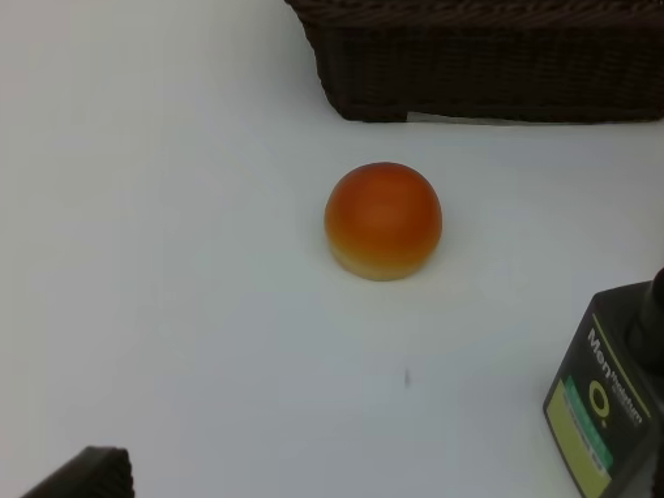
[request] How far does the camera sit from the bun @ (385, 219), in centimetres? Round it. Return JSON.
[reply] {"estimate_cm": 42}
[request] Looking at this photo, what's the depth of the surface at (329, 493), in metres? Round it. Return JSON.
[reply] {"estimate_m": 0.37}
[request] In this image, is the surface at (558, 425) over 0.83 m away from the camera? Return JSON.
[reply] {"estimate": false}
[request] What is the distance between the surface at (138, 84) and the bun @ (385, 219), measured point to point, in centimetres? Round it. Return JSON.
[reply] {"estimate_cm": 23}
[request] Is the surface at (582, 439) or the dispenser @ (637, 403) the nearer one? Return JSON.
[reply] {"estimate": "dispenser @ (637, 403)"}
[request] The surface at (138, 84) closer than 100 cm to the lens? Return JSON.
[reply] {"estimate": true}
